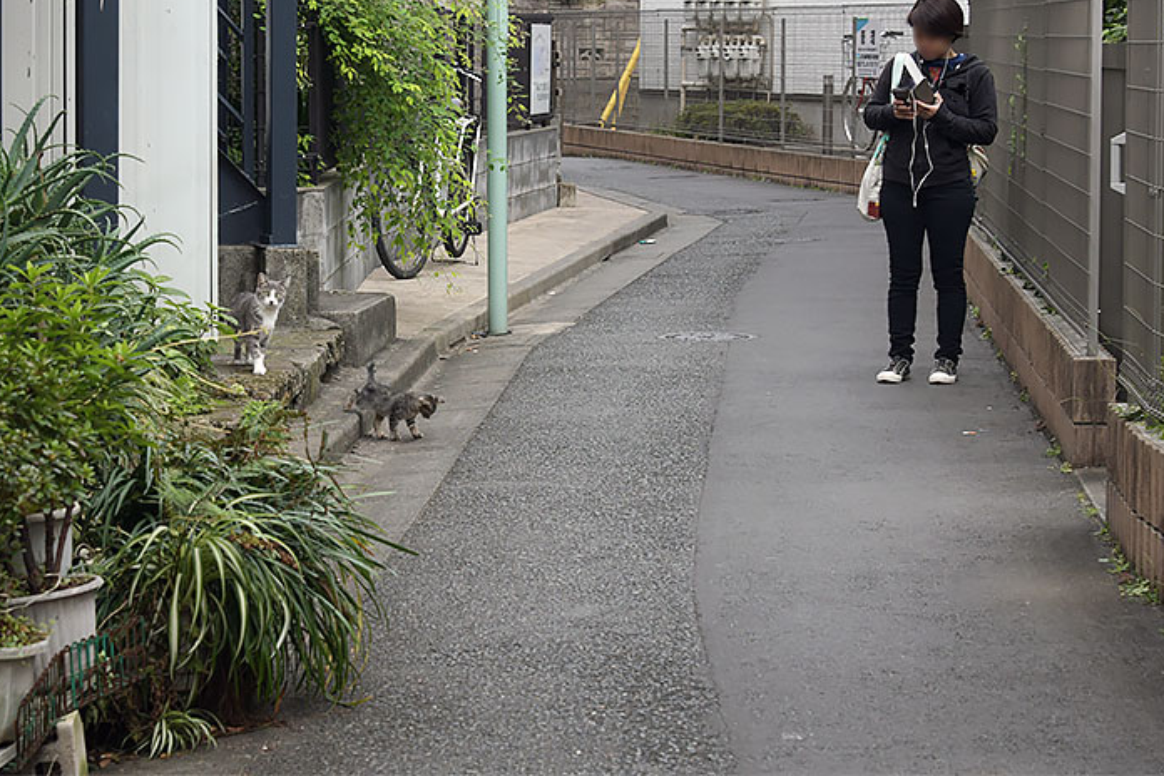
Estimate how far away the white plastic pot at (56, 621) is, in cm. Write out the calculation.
Opposite edges: (12, 611), (103, 580)
Actual size: about 24.2 cm
Apparent size = sqrt((103 - 12)^2 + (611 - 580)^2) = 96 px
Focal length: about 1890 px
Distance from the camera = focal length * actual size / apparent size = 1890 * 24.2 / 96 = 476.4 cm
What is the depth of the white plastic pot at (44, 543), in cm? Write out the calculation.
Opposite edges: (54, 509), (44, 582)
Actual size: about 19.3 cm
Apparent size = sqrt((54 - 44)^2 + (582 - 509)^2) = 74 px
Distance from the camera = focal length * actual size / apparent size = 1890 * 19.3 / 74 = 492.9 cm
